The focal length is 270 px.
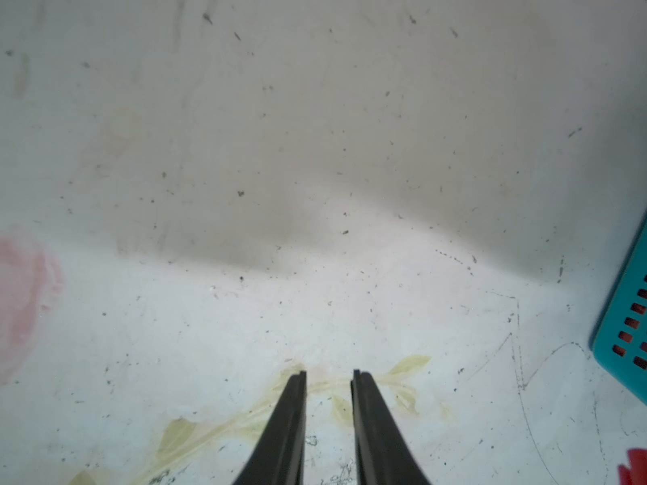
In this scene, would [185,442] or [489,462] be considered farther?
[489,462]

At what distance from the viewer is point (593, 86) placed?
155mm

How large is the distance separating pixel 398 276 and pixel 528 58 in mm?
128

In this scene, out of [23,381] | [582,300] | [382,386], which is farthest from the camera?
[582,300]

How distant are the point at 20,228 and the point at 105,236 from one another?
0.025 meters

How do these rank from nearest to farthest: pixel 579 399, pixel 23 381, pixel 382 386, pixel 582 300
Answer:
1. pixel 23 381
2. pixel 382 386
3. pixel 582 300
4. pixel 579 399

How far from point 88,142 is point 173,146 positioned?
27mm

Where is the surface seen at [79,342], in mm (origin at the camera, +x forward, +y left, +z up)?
(114, 98, -38)

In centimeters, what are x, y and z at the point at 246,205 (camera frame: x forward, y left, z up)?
(11.8, 3.3, 1.5)

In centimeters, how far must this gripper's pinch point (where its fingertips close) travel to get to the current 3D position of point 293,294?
4.9

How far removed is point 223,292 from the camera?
12.5 centimetres

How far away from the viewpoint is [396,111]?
0.413 feet

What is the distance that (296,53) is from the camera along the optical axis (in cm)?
10.8

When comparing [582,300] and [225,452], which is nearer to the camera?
[225,452]

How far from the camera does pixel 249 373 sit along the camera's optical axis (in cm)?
13.9

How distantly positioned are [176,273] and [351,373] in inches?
4.13

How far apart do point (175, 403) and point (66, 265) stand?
7.3 cm

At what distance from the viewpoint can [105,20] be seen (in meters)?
0.091

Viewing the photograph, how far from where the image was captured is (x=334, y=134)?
4.74 inches

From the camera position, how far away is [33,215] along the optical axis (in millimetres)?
99

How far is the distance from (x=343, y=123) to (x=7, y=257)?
0.441 feet

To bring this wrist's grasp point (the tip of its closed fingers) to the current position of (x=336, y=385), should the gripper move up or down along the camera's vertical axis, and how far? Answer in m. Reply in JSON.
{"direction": "down", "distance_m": 0.028}

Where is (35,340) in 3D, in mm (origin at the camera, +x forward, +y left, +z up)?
(109, 111, -36)

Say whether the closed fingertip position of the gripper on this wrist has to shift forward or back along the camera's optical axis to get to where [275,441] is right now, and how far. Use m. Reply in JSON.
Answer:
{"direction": "back", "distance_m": 0.030}

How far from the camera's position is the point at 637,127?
17.4 centimetres

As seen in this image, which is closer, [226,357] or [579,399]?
[226,357]

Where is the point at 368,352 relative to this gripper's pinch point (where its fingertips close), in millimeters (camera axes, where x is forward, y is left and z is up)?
(61, -23, -11)
